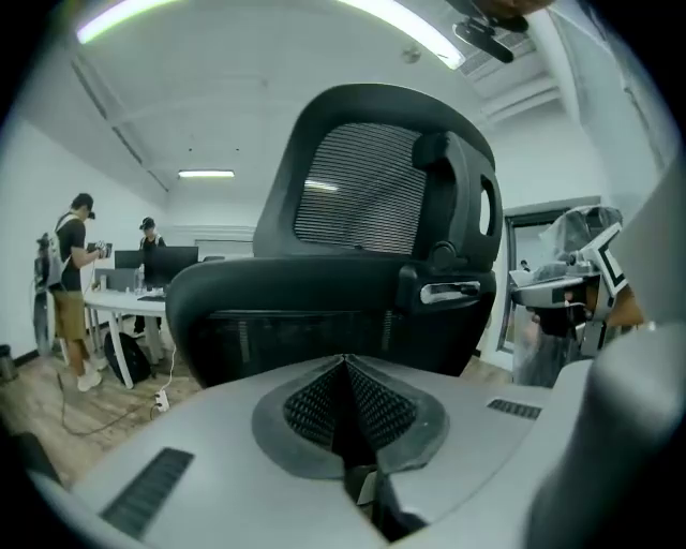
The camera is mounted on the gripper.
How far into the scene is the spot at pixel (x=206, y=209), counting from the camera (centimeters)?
Maybe 330.7 cm.
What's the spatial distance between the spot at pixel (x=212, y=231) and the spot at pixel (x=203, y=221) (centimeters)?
Just about 42.1 cm.
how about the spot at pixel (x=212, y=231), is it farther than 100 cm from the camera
yes
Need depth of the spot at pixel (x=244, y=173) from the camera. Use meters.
Approximately 3.274 m.
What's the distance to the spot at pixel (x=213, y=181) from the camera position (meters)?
Close to 3.232 m.
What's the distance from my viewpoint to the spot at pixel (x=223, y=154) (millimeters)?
It's 2526 mm away.
